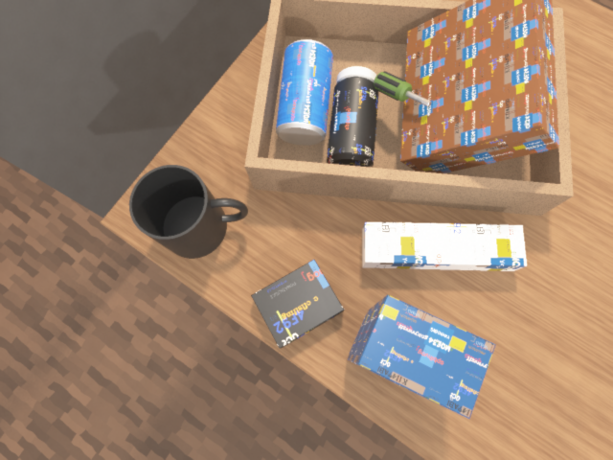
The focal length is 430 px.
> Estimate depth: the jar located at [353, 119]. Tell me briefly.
The depth is 0.535 meters.
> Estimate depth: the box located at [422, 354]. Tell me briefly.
The depth is 0.359 meters.
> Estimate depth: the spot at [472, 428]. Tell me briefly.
The depth is 0.495 meters.
